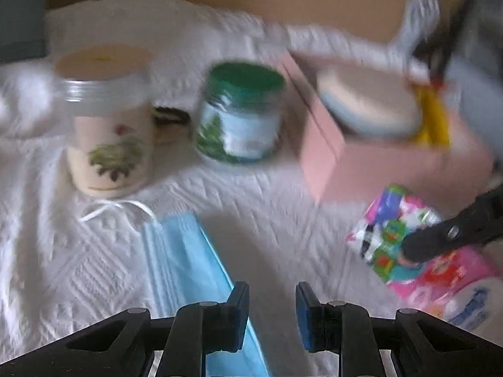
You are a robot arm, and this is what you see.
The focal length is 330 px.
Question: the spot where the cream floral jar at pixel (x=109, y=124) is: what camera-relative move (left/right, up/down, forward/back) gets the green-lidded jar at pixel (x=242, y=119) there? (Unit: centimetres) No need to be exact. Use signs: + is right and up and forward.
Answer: [-8, -1, -5]

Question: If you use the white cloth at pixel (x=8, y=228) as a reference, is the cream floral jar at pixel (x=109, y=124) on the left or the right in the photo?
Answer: right

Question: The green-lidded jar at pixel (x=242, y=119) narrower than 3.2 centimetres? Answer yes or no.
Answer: No.

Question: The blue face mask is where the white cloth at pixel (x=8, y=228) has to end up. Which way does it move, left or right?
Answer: right

